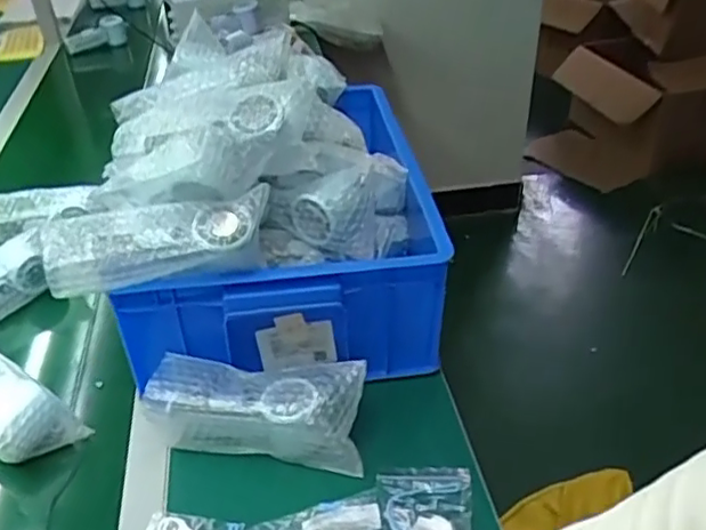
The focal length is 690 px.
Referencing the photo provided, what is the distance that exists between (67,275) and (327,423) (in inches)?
10.66

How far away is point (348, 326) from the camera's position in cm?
72.1

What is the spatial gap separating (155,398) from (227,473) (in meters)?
0.107

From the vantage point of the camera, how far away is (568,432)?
5.698 ft

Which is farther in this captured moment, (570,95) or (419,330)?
(570,95)

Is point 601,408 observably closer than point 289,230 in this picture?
No

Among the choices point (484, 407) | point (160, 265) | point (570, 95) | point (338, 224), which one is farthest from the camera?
point (570, 95)

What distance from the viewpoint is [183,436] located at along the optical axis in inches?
26.89

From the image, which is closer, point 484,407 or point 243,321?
point 243,321

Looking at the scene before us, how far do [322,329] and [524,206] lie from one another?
1.777 metres

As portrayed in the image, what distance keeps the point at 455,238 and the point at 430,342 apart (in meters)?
1.568

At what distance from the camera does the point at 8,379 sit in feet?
2.296

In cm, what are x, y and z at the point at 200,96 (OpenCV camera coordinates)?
(-16.4, -18.1, 74.7)

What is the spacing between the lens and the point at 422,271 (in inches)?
26.74

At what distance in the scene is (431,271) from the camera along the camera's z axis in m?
0.680

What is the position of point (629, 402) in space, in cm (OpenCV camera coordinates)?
(70.7, 35.2, 178.0)

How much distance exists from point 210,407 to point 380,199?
0.309 metres

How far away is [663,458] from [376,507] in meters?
1.378

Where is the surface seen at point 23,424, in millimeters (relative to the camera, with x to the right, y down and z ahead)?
(-315, 152, 665)

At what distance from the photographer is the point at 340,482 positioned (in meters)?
0.679

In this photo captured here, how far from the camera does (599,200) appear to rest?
241.1 cm

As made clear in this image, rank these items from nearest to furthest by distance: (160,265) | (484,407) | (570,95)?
1. (160,265)
2. (484,407)
3. (570,95)

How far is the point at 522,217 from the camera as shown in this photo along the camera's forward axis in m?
2.337
